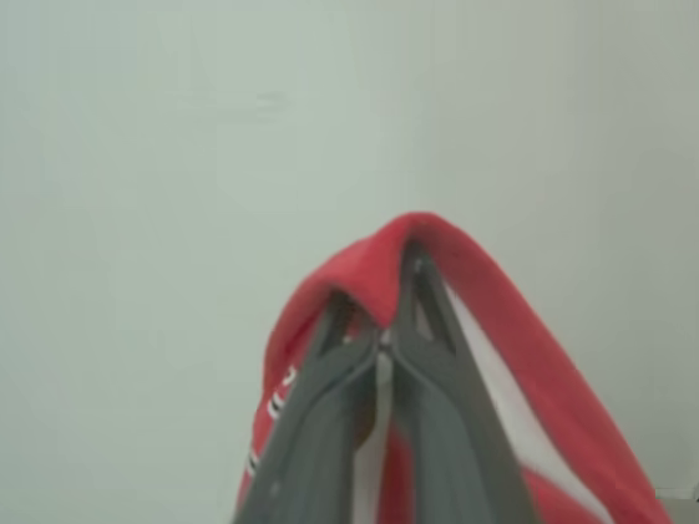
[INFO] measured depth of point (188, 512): 51 cm
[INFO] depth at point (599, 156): 80 cm
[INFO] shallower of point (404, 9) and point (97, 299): point (97, 299)
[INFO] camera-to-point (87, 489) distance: 46 cm
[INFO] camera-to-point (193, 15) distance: 51 cm
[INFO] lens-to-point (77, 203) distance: 46 cm
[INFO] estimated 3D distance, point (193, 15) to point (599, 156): 56 cm
